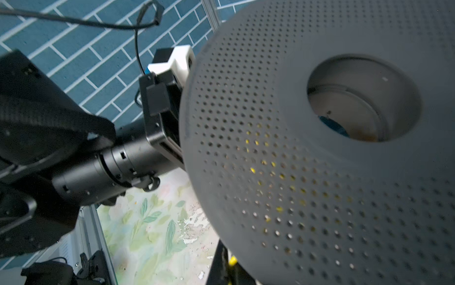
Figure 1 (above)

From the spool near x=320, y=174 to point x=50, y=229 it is 21.0 centimeters.
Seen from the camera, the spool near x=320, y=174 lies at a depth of 6.7 centimeters.
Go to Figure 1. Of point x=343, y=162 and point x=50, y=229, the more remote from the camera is point x=50, y=229.
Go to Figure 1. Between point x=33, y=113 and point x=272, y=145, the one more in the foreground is point x=272, y=145.
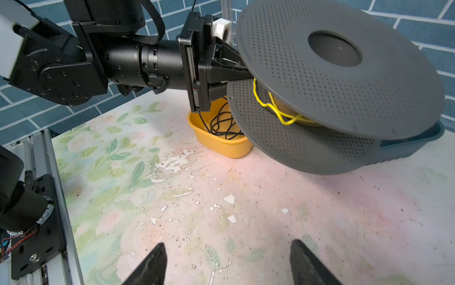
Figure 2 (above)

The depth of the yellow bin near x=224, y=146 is 35.6 centimeters.
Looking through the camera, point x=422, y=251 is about 25.0 centimeters away.
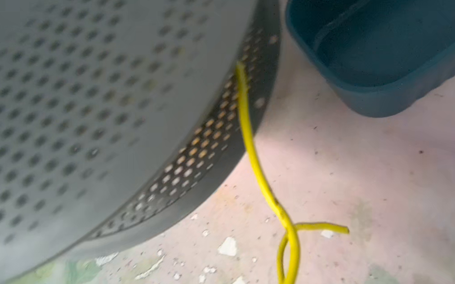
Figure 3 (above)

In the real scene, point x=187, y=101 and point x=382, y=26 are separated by 31.6 centimeters, point to point.
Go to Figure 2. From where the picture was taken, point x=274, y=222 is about 29.4 centimeters away.
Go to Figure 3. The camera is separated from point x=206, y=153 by 14.1 centimeters.
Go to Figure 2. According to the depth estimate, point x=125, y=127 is 50.0 centimeters from the camera.
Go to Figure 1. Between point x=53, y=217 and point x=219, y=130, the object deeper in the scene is point x=53, y=217.
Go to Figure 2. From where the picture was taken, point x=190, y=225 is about 30.2 centimeters away.
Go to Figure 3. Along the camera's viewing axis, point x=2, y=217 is 7.9 centimeters out.
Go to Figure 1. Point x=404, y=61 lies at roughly 8.7 centimeters from the camera.
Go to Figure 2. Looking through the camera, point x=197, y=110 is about 25.8 centimeters away.
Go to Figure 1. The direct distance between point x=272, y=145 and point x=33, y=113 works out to 14.3 centimeters.
